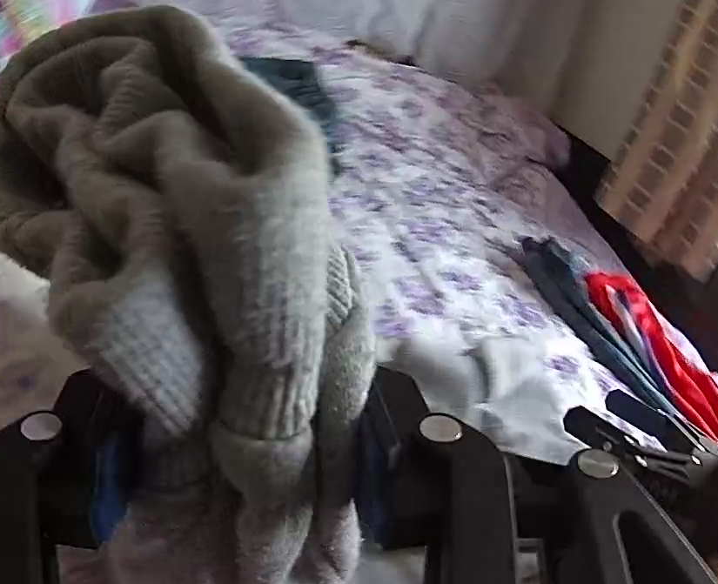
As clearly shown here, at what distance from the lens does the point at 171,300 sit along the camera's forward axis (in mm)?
74

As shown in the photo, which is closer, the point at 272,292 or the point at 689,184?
the point at 272,292

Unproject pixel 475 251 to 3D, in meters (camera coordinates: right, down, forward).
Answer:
(0.159, -0.051, 0.718)

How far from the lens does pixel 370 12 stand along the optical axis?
879mm

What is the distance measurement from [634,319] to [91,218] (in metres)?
0.754

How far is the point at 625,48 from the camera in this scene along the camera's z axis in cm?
105.7

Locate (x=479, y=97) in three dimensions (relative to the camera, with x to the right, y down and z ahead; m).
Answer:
(0.270, -0.398, 1.068)

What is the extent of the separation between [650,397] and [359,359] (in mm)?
599

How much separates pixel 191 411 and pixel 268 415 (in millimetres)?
13

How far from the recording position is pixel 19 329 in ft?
0.803

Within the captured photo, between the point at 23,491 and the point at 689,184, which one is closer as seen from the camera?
the point at 23,491

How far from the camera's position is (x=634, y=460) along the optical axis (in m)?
0.266

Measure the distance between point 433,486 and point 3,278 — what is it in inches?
11.32

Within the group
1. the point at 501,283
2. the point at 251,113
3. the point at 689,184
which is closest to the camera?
the point at 251,113

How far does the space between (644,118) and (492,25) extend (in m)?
0.375

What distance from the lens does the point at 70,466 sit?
0.228ft

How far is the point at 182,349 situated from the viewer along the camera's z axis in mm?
77

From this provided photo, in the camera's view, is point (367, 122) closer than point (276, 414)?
No

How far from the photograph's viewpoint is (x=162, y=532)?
0.305 feet

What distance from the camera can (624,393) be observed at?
15.31 inches

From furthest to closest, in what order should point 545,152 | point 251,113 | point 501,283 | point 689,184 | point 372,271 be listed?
point 545,152
point 689,184
point 501,283
point 372,271
point 251,113

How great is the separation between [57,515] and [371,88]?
0.930 meters

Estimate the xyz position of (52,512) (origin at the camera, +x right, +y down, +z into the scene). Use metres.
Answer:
(-0.040, 0.033, 0.061)
